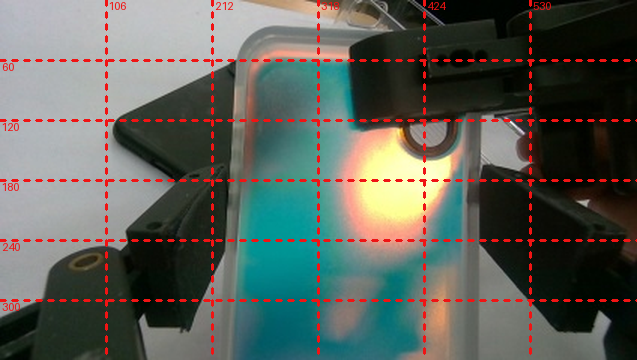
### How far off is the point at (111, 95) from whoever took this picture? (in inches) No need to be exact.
8 in

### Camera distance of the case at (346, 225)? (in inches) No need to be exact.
3 in

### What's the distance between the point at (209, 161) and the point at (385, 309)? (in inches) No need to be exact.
5 in

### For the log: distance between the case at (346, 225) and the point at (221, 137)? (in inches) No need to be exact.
5 in

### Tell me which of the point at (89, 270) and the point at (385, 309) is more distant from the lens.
the point at (385, 309)

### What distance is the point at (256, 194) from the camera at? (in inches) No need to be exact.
4 in

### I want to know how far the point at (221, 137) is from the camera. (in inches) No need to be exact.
8 in

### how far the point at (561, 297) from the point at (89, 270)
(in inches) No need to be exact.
4 in

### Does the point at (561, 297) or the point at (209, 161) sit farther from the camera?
the point at (209, 161)

